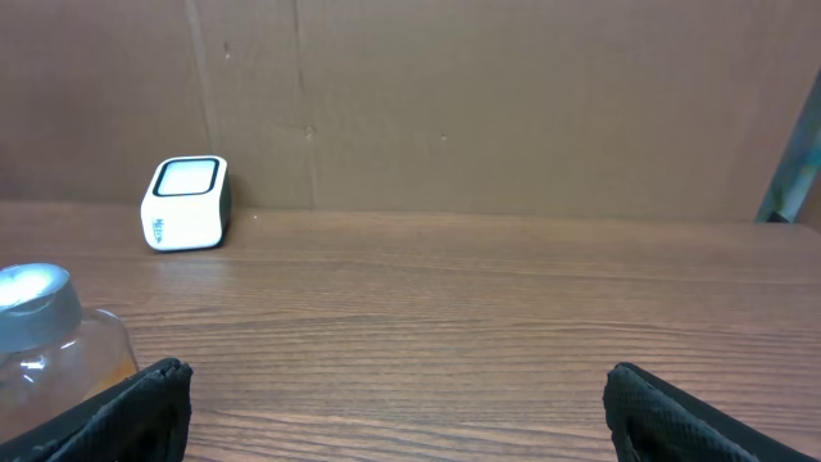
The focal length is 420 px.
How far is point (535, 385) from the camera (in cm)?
32.7
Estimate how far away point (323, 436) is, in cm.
28.5
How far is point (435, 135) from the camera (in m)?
0.589
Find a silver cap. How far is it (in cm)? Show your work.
Location: (32, 289)
Edges: (41, 263), (41, 347)
Apparent size = 347 - 263 = 84 px
Physical size: about 3.5 cm
Depth = focal length * physical size / apparent size = 420 * 3.5 / 84 = 17.5 cm
